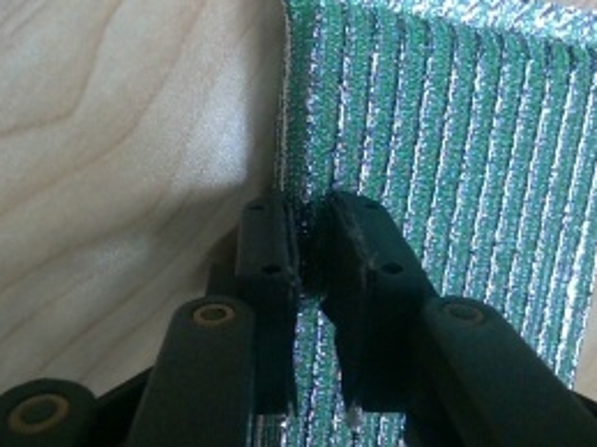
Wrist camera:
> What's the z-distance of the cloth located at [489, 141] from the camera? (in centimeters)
11.2 cm.
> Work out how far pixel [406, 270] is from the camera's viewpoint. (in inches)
3.1 in.
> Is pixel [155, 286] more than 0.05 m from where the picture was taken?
Yes.
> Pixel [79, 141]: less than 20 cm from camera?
Yes.
